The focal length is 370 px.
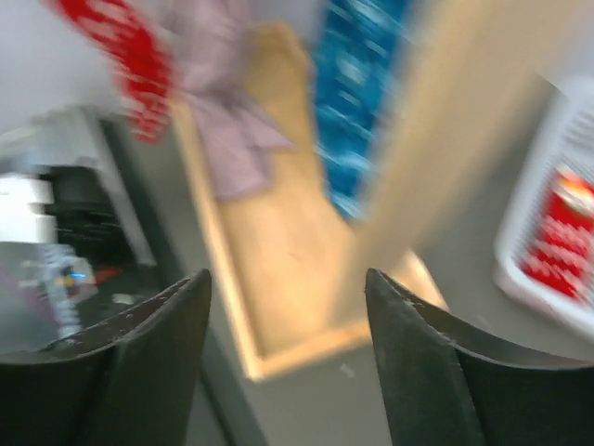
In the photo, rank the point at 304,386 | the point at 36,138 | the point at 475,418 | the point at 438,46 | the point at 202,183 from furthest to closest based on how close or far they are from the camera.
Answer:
the point at 36,138 > the point at 202,183 > the point at 304,386 > the point at 438,46 > the point at 475,418

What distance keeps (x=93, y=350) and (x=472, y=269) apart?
1.657ft

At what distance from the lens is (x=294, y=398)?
0.42 metres

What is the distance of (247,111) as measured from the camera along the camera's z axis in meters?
0.60

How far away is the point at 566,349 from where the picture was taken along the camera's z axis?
44.1cm

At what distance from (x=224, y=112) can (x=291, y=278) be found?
288mm

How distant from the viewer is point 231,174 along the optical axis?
54.2 centimetres

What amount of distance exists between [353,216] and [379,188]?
0.32 m

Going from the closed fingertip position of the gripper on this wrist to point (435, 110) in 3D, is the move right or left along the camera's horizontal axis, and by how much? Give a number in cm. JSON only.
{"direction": "right", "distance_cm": 5.3}

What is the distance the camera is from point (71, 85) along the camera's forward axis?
0.61 metres

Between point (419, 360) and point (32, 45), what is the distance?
692 millimetres

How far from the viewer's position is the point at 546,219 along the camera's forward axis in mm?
482

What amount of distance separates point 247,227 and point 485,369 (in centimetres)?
47.4

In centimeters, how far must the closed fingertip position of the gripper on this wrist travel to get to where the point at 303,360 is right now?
28.4

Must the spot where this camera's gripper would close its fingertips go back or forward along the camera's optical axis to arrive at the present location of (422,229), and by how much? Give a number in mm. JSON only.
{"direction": "forward", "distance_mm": 77}

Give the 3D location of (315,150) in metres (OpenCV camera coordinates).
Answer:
(0.029, -0.119, 0.576)

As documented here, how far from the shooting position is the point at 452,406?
0.07 metres

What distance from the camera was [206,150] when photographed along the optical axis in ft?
1.84

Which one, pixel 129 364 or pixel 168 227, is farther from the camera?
pixel 168 227

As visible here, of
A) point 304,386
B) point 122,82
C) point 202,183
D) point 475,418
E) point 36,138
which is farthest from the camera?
point 36,138

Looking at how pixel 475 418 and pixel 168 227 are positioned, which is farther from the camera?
pixel 168 227

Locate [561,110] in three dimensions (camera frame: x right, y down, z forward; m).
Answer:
(0.368, -0.161, 0.499)

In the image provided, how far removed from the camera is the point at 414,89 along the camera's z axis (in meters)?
0.12

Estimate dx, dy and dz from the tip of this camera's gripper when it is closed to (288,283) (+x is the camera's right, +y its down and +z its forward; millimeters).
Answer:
(-8, 56, 333)

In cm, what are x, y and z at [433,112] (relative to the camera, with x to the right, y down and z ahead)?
(4.9, -4.0, 12.9)

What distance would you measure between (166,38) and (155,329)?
1.517 ft

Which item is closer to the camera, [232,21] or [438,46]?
[438,46]
